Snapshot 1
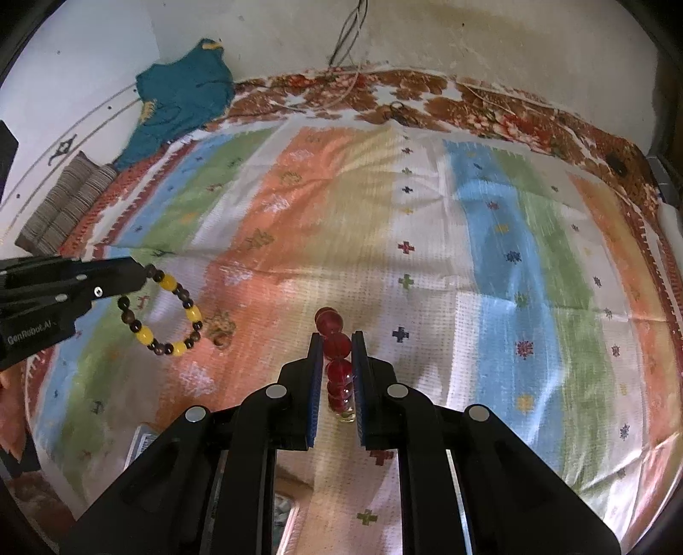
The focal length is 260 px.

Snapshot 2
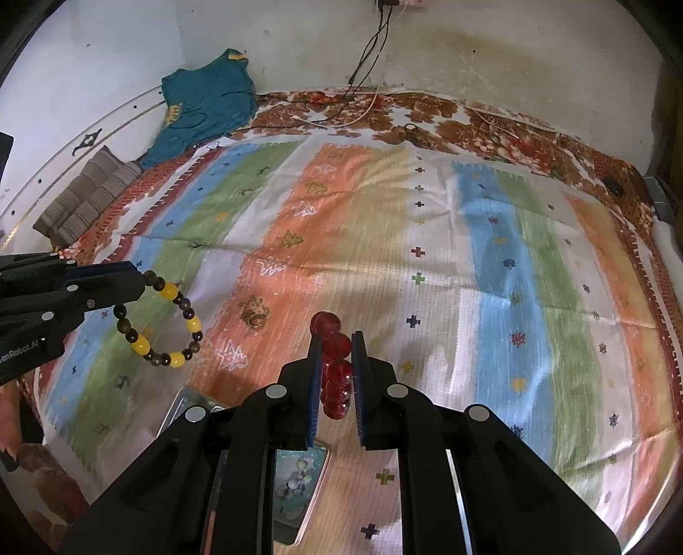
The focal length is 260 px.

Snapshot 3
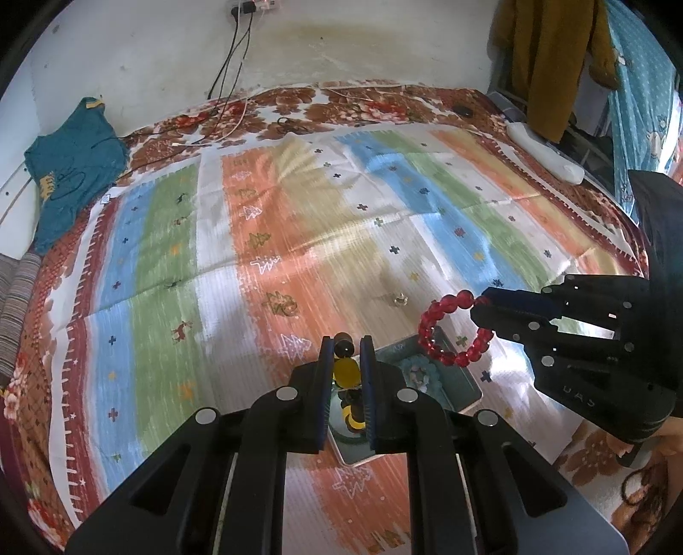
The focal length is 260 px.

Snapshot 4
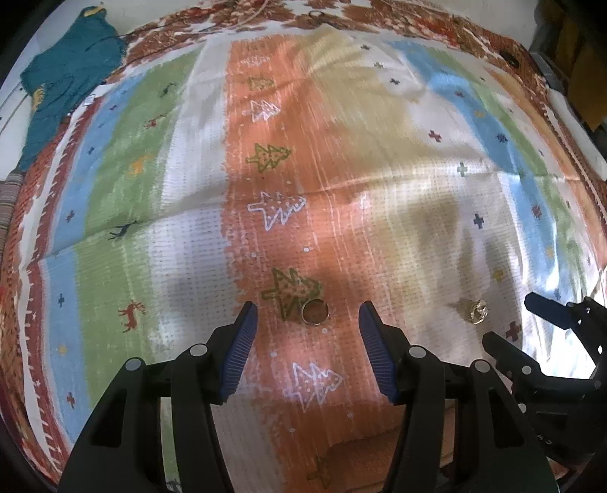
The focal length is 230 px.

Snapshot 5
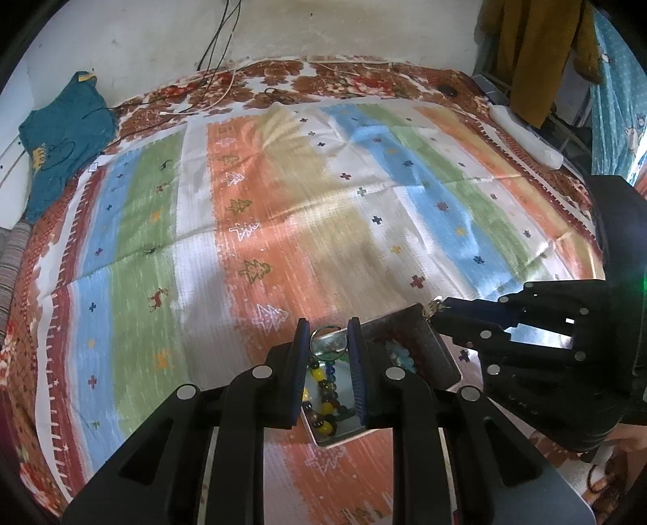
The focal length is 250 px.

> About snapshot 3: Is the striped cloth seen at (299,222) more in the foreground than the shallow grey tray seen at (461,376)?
nope
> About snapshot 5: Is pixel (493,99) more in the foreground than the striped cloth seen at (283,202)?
nope
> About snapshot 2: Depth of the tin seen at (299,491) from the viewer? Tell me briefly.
It's about 17.4 cm away.
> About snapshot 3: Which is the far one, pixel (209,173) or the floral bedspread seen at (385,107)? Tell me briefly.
The floral bedspread seen at (385,107), it's more distant.
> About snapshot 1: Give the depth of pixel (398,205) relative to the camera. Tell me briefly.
About 34.7 cm.
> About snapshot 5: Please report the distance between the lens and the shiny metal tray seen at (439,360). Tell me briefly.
Depth: 20.7 cm.
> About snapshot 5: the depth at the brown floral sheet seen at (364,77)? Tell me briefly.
I'd say 72.0 cm.
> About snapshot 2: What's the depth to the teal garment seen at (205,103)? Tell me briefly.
69.3 cm from the camera.
